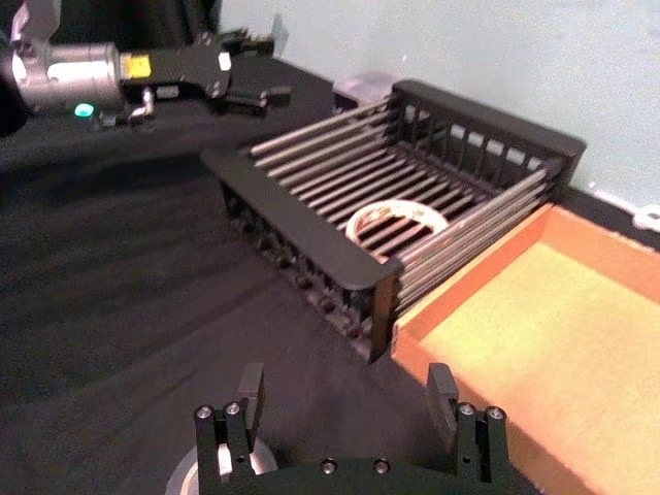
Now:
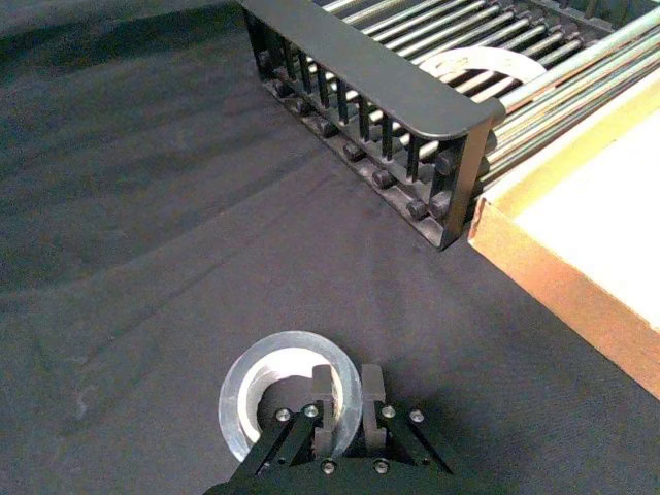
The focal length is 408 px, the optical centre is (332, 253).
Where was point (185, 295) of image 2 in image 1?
[160, 405]
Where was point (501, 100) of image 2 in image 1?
[402, 257]
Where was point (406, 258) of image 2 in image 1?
[343, 370]
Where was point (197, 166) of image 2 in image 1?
[174, 291]
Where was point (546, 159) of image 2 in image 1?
[440, 294]
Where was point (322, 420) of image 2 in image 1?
out of view
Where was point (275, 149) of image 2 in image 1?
[240, 277]
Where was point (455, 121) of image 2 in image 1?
[367, 277]
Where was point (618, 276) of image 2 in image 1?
[500, 381]
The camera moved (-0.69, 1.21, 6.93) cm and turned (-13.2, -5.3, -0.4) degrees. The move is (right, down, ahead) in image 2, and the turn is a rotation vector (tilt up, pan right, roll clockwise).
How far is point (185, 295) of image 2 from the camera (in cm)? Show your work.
Same point in image 1: (160, 405)
Lens distortion: small
With the camera's turn undone = (160, 405) rotated by (13.2, 5.3, 0.4) degrees = (210, 301)
Parallax in x = 210 - 185 = 25 px
Pixels from centre = 210 - 332 = -122 px
Depth = (focal length * move right - pixels from centre * move ahead) / parallax = (408 * (-0.69) - (-122) * 6.93) / 25 = (-281.52 - (-845.46)) / 25 = 563.94 / 25 = 22.6 cm
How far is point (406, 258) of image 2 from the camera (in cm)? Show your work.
Same point in image 1: (343, 370)
Lens distortion: small
With the camera's turn undone = (343, 370) rotated by (13.2, 5.3, 0.4) degrees = (380, 274)
Parallax in x = 380 - 406 = -26 px
Pixels from centre = 380 - 332 = 48 px
Depth = (focal length * move right - pixels from centre * move ahead) / parallax = (408 * (-0.69) - 48 * 6.93) / (-26) = (-281.52 - 332.64) / (-26) = -614.16 / (-26) = 23.6 cm
